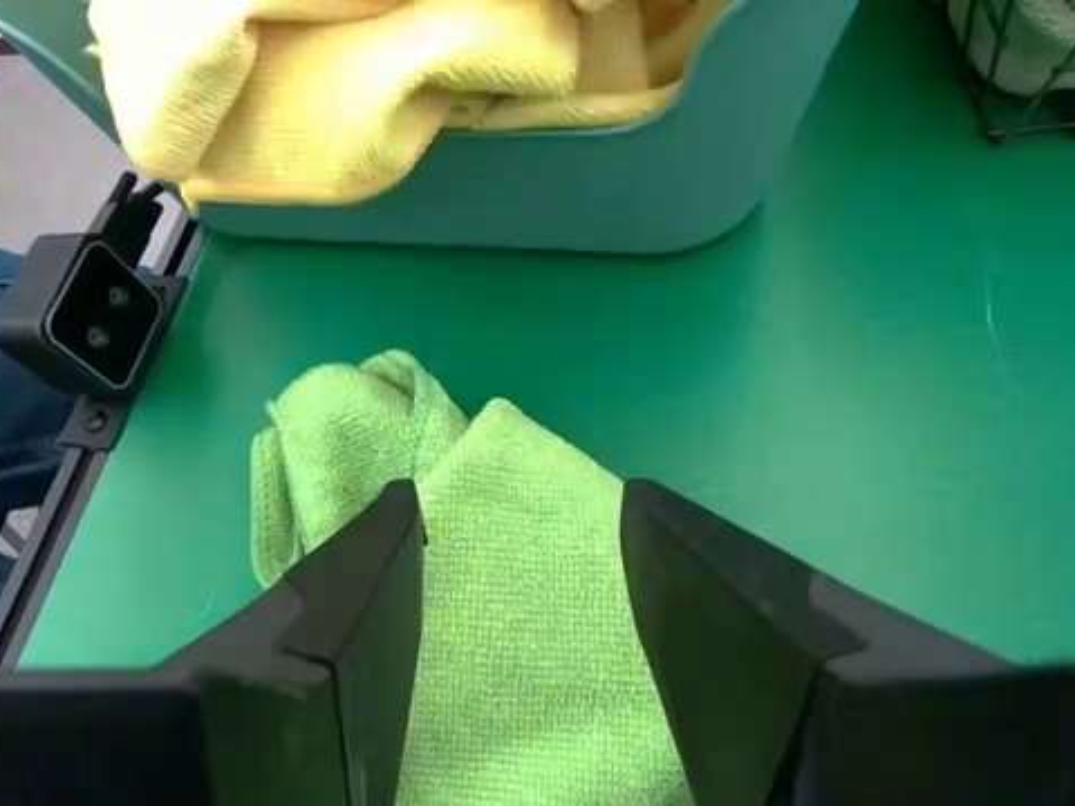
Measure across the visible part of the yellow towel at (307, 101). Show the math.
Real size ≈ 16.2 cm
Edge pixels: (110, 101), (668, 101)
Apparent size = 668 − 110 = 558 px
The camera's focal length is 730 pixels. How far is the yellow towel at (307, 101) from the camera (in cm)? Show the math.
Distance = focal length × real size / apparent size = 730 × 16.2 / 558 = 21.2 cm
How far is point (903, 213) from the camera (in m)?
0.258
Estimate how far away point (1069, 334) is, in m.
0.226
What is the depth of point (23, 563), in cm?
25.9
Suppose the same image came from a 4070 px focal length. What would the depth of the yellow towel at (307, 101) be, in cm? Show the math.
Distance = focal length × real size / apparent size = 4070 × 16.2 / 558 = 118.2 cm
